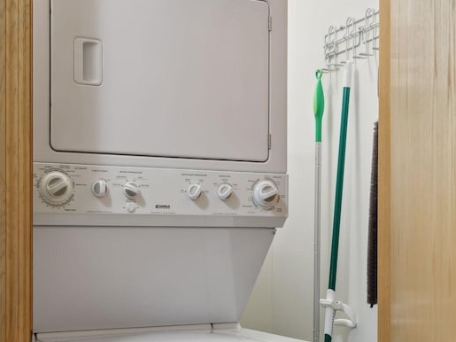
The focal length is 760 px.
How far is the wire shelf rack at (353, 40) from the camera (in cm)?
263.7
